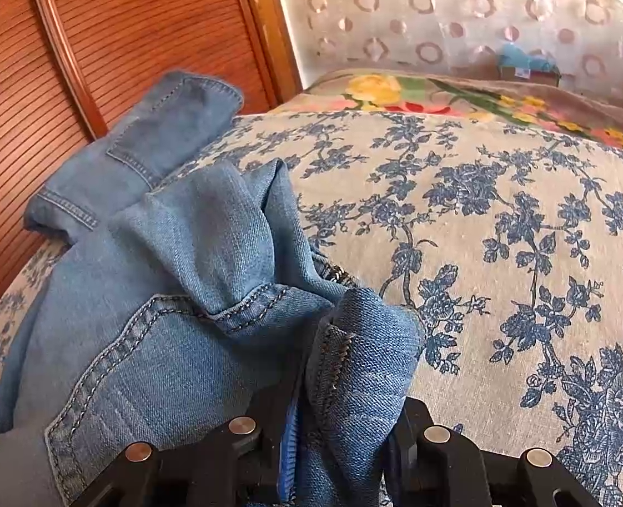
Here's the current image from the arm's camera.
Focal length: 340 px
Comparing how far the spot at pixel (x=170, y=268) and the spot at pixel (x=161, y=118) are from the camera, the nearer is the spot at pixel (x=170, y=268).
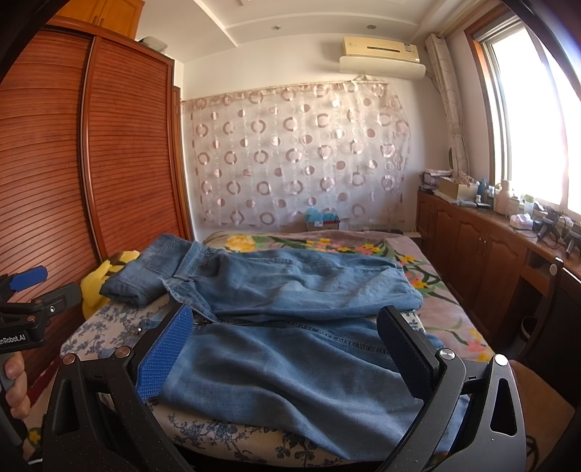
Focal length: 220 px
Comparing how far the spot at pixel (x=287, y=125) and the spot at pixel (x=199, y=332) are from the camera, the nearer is the spot at pixel (x=199, y=332).
